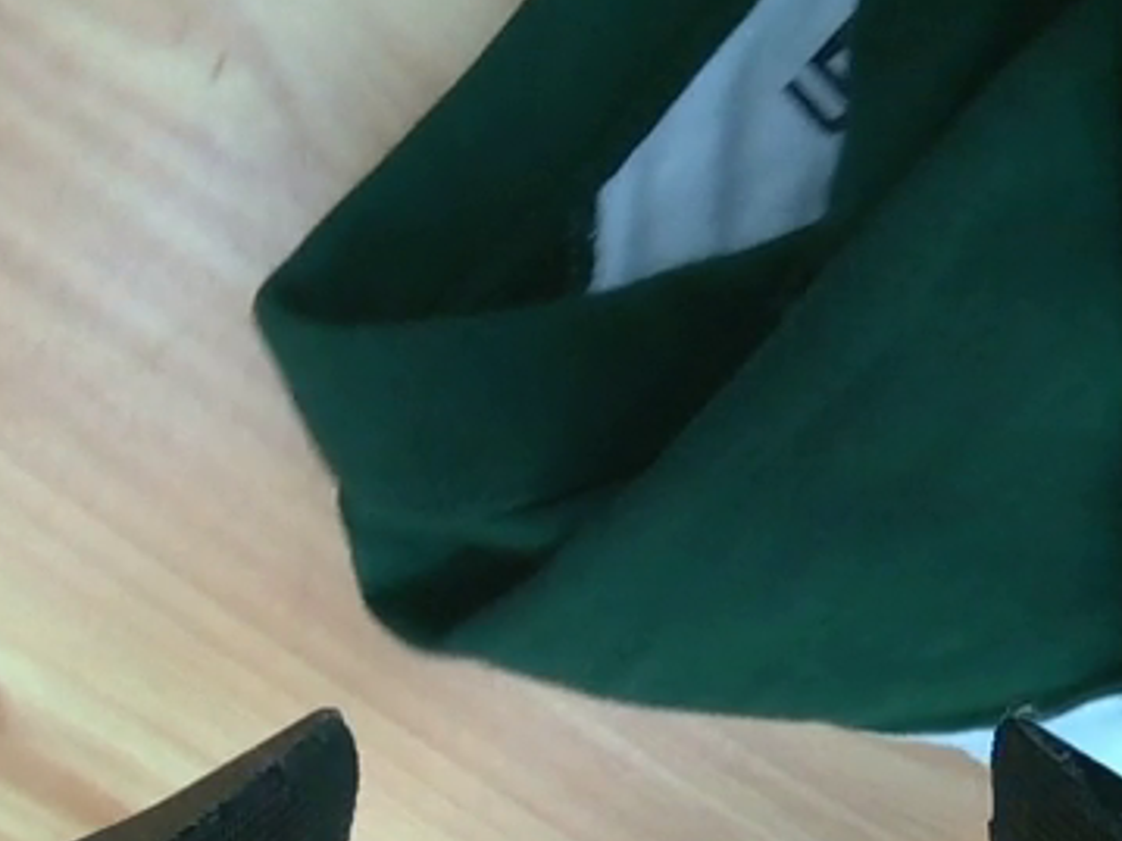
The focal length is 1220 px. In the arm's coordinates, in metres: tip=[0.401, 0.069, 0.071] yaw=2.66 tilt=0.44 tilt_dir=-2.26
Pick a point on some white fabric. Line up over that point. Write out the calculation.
White fabric: at (729, 176)
Where the gripper would land: (651, 647)
Gap right in the image ≈ 0.013 m
Gap up in the image ≈ 0.061 m
Image right, in the arm's axes = (cos(yaw), sin(yaw)) = (cos(2.66), sin(2.66)) = (-0.886, 0.463)
Image up, in the arm's axes = (-sin(yaw), cos(yaw)) = (-0.463, -0.886)
Move = gap right × image right + gap up × image up = 0.013 × (-0.886, 0.463) + 0.061 × (-0.463, -0.886) = (-0.040, -0.048) m
Goal = tip + move = (0.401, 0.069) + (-0.040, -0.048) = (0.361, 0.021) m
Distance to move = √((-0.040)² + (-0.048)²) = 0.062 m
Lined up before moving (within 0.02 m)? 0.062 ≥ 0.02, so no
